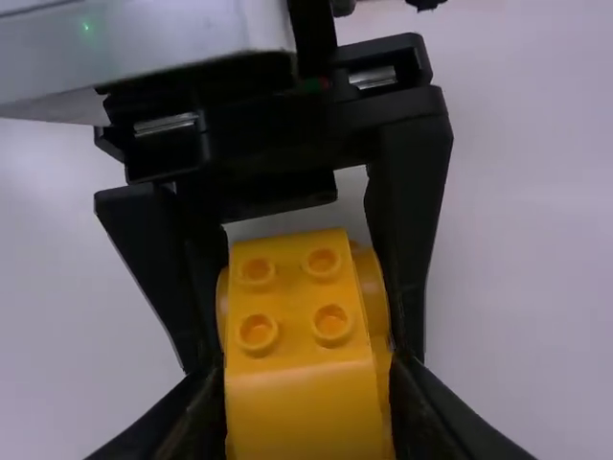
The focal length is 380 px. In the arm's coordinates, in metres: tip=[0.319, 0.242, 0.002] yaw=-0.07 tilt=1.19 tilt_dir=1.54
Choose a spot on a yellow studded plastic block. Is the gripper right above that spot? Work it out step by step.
Yellow studded plastic block: at (303, 321)
Spot straight below the gripper: (310, 372)
Gap right in the picture: about -0.001 m
Gap up in the picture: about 0.011 m
Picture right, in the arm's axes = (cos(yaw), sin(yaw)) = (cos(-0.07), sin(-0.07)) = (0.998, -0.070)
Picture up, in the arm's axes = (-sin(yaw), cos(yaw)) = (0.070, 0.998)
Move = gap right * picture right + gap up * picture up = -0.001 * (0.998, -0.070) + 0.011 * (0.070, 0.998) = (0.000, 0.011) m
Target = tip + move = (0.319, 0.242) + (0.000, 0.011) = (0.319, 0.253) m
Length of the move = sqrt(0.000^2 + 0.011^2) = 0.011 m
Lined up (within 0.02 m)? 0.011 < 0.02, so yes
